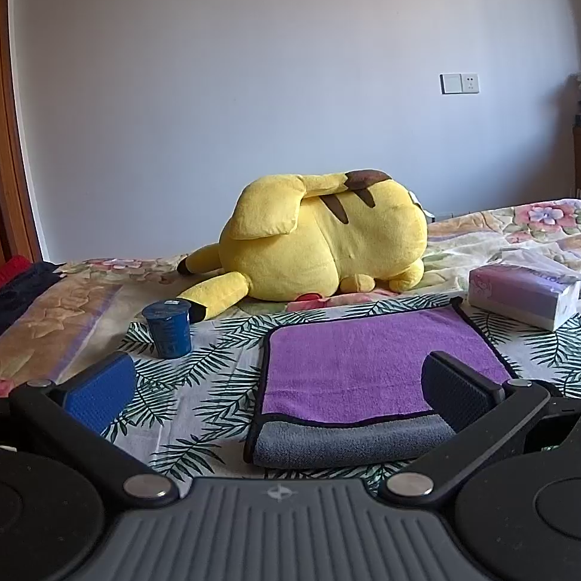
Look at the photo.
### will need to grip the blue cup, how wide is it
In cm, please.
Close to 5.8 cm.

### Compute the real length of the blue cup. In cm, please.
It comes to about 8.2 cm.

### I'm wondering how far the tissue box seen at (522, 295) is from the leaf-print cloth seen at (205, 376). In cm, please.
About 44.0 cm apart.

